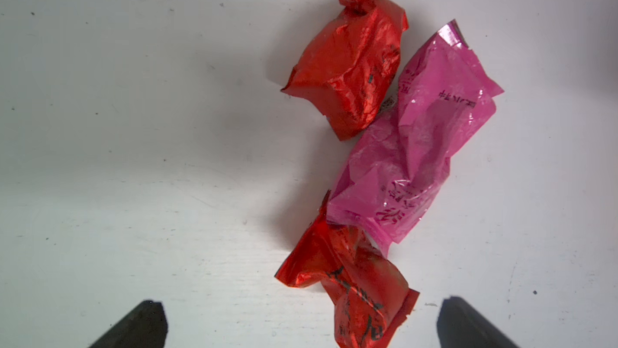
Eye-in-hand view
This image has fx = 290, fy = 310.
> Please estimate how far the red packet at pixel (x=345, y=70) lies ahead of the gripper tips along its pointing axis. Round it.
4 in
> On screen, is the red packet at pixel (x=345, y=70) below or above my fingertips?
above
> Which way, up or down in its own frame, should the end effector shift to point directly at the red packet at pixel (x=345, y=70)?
up
